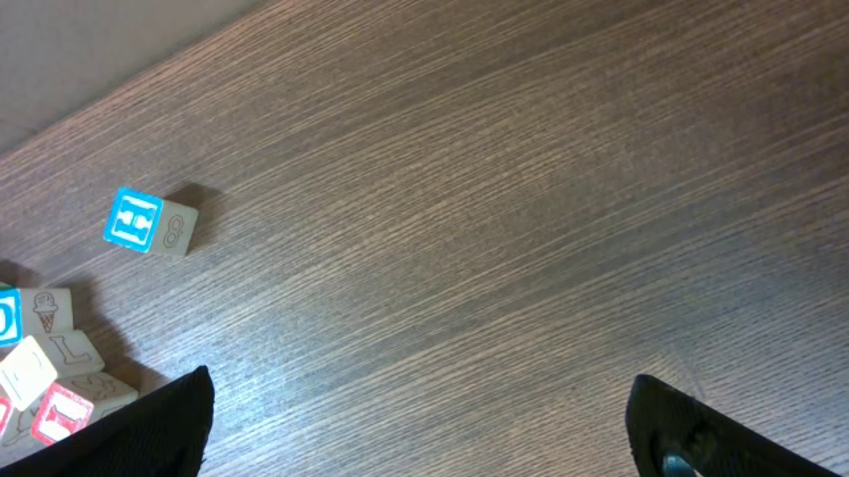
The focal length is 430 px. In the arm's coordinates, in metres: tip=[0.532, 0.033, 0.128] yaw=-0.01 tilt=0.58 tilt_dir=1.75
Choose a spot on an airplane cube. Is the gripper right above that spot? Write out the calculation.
Airplane cube: at (36, 312)
Going straight down, the gripper lands at: (453, 339)
Error right in the picture ≈ -0.236 m
Error up in the picture ≈ 0.012 m
Picture right, in the arm's axes = (cos(yaw), sin(yaw)) = (cos(-0.01), sin(-0.01)) = (1.000, -0.010)
Picture up, in the arm's axes = (-sin(yaw), cos(yaw)) = (0.010, 1.000)
Move = error right · picture right + error up · picture up = -0.236 · (1.000, -0.010) + 0.012 · (0.010, 1.000) = (-0.236, 0.014) m
Goal = tip + move = (0.532, 0.033) + (-0.236, 0.014) = (0.296, 0.047) m
Length of the move = √((-0.236)² + 0.014²) = 0.236 m
Lined up (within 0.02 m)? 0.236 ≥ 0.02, so no
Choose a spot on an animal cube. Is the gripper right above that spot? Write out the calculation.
Animal cube: at (151, 223)
Going straight down, the gripper lands at: (453, 339)
Error right in the picture ≈ -0.160 m
Error up in the picture ≈ 0.060 m
Picture right, in the arm's axes = (cos(yaw), sin(yaw)) = (cos(-0.01), sin(-0.01)) = (1.000, -0.010)
Picture up, in the arm's axes = (-sin(yaw), cos(yaw)) = (0.010, 1.000)
Move = error right · picture right + error up · picture up = -0.160 · (1.000, -0.010) + 0.060 · (0.010, 1.000) = (-0.159, 0.062) m
Goal = tip + move = (0.532, 0.033) + (-0.159, 0.062) = (0.373, 0.095) m
Length of the move = √((-0.159)² + 0.062²) = 0.171 m
Lined up (within 0.02 m)? 0.171 ≥ 0.02, so no
